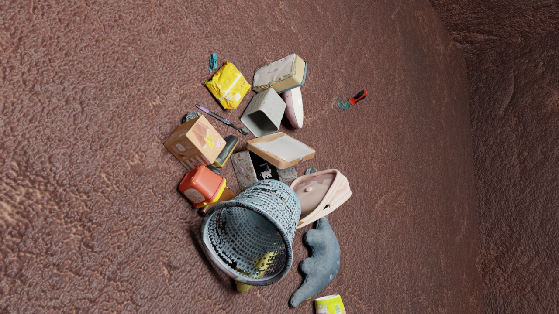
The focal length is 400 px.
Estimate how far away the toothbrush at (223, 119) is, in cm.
110.4
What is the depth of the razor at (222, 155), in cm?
105.1
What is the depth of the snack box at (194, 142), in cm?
96.3
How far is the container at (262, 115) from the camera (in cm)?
118.6
